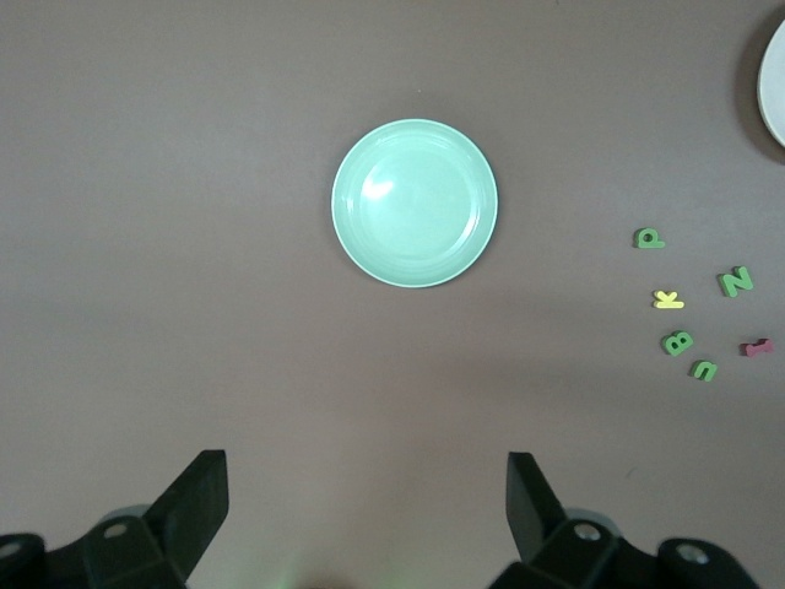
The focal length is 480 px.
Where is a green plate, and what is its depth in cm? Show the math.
Location: (415, 201)
Edges: (415, 119), (415, 286)
Size in pixels = 286 - 119 = 167 px
Physical size ≈ 19.9 cm
Distance from the camera = focal length * physical size / size in pixels = 480 * 19.9 / 167 = 57.2 cm
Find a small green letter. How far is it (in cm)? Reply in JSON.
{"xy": [675, 344], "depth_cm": 60.7}
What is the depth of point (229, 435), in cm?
65.5
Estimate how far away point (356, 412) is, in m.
0.642
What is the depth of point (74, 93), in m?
0.592
